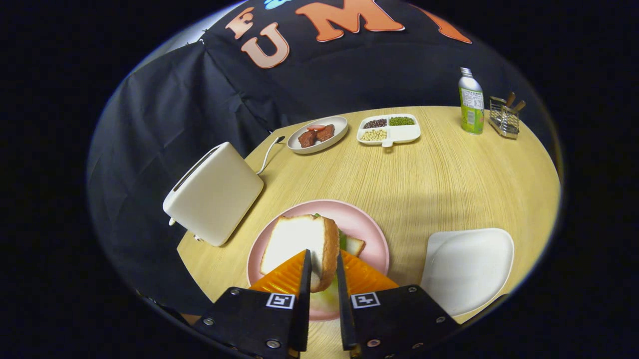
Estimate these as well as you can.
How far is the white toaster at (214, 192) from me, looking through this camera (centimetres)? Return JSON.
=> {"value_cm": 27.3}
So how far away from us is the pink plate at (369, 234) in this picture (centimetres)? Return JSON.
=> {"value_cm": 19.9}
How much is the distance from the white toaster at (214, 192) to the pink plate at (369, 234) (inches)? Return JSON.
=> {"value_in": 11.5}
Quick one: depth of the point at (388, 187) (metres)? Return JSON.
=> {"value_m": 0.264}
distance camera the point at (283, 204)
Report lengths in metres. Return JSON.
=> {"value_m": 0.336}
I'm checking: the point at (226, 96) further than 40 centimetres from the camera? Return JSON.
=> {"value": true}
